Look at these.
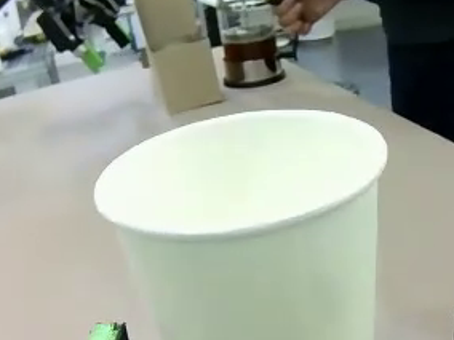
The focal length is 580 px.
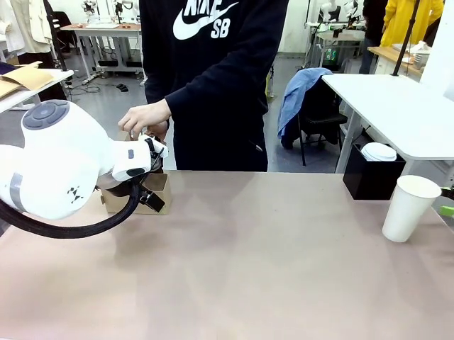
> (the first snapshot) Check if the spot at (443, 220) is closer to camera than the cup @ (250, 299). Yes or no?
no
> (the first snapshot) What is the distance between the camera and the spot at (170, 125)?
76.8 cm
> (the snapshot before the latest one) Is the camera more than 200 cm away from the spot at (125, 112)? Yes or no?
no
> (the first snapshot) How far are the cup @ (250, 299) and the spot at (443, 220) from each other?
32.2 cm
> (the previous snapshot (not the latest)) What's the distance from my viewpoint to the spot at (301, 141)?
20.6 cm
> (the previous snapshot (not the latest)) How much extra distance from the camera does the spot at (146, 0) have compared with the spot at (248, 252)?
68.7 cm
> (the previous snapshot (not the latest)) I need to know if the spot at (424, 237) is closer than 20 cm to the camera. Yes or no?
no
